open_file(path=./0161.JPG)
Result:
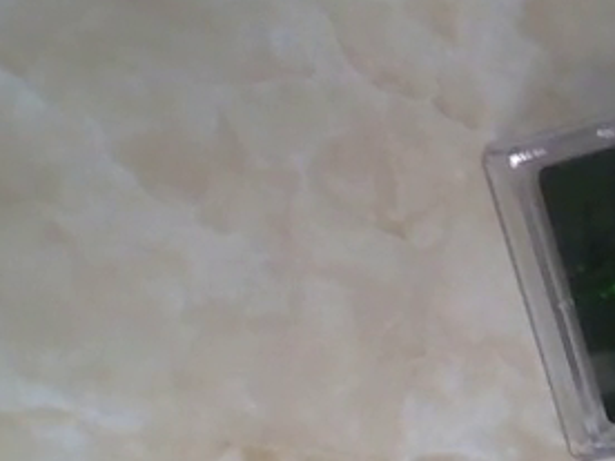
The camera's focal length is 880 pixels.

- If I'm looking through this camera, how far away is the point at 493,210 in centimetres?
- Somewhere near 27.4 cm.
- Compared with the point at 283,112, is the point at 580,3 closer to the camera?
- no
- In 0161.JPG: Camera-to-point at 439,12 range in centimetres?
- About 27.4 cm.
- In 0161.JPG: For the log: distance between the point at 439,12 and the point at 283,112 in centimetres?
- They're about 7.0 cm apart.
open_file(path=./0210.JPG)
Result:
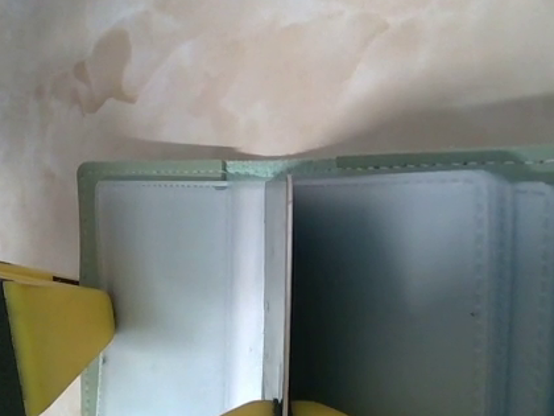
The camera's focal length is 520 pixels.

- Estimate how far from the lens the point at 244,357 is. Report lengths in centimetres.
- The camera is 12.5 cm from the point at 244,357.
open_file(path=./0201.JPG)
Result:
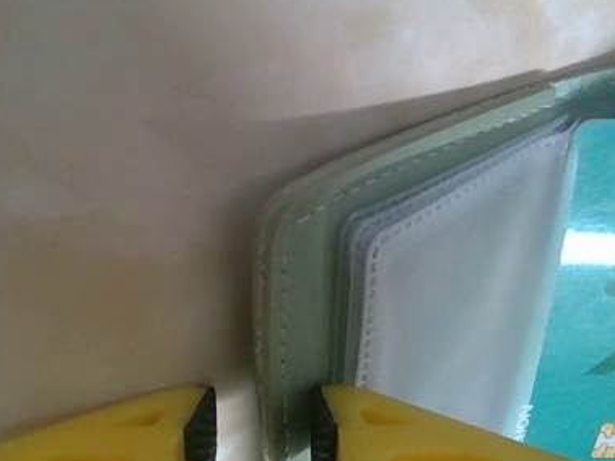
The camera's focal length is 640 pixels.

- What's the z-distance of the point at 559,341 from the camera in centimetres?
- Estimated at 12.8 cm.
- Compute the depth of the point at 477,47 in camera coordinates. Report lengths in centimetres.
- The depth is 9.2 cm.
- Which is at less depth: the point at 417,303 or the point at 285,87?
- The point at 285,87 is nearer.
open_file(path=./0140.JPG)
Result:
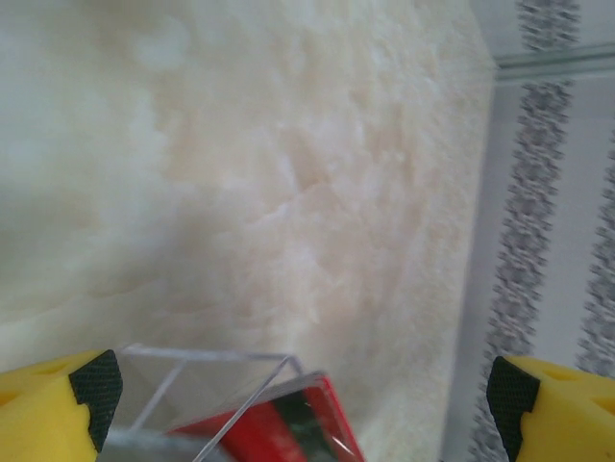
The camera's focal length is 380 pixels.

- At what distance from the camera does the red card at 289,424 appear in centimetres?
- 12.1 cm.
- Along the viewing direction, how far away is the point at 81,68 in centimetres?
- It's 11.6 cm away.
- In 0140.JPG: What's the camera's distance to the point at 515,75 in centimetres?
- It's 64.9 cm away.
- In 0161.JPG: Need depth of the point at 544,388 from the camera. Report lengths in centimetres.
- It's roughly 27.5 cm from the lens.
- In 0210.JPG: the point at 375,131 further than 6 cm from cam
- yes
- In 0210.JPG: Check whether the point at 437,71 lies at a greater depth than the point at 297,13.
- no
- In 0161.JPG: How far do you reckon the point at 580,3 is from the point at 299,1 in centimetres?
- 12.3 cm
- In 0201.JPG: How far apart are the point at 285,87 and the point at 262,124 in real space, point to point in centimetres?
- Around 0.5 cm, point to point.
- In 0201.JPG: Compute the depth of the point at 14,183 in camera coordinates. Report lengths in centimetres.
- Its depth is about 6.2 cm.
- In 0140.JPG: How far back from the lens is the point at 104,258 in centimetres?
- Maybe 13.0 cm.
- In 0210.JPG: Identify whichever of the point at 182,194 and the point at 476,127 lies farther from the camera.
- The point at 182,194, I'd say.
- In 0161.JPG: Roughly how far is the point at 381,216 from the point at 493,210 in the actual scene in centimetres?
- About 4.4 cm.
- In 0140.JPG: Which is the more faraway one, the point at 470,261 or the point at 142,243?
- The point at 470,261 is farther.
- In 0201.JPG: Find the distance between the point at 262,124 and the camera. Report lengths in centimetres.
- Somewhere near 7.6 cm.
